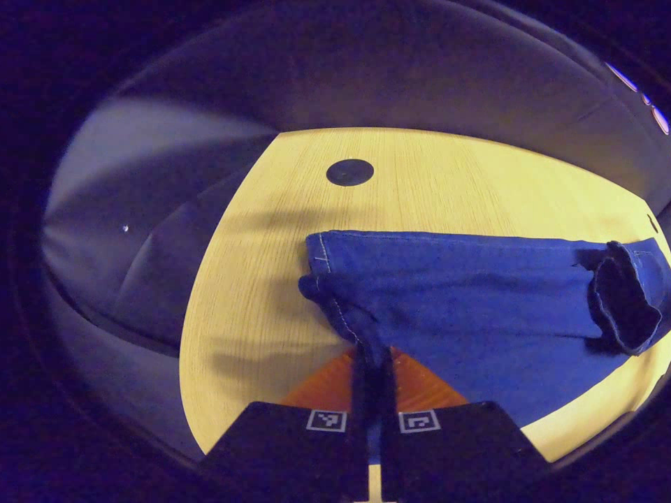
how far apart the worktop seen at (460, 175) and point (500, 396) about 25.4 cm
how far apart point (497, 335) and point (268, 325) about 17.6 cm
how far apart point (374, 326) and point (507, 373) about 10.8 cm
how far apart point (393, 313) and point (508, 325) about 9.0 cm
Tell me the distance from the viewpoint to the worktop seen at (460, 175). about 21.4 cm
